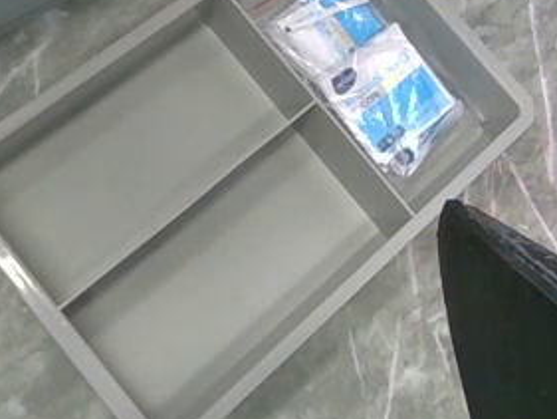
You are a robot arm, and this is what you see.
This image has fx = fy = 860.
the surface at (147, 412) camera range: 0.358 m
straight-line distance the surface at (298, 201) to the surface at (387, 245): 0.050 m
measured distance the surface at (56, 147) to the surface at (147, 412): 0.117 m
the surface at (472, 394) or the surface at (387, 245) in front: the surface at (472, 394)
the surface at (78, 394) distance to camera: 0.352 m
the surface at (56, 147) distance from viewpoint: 0.367 m
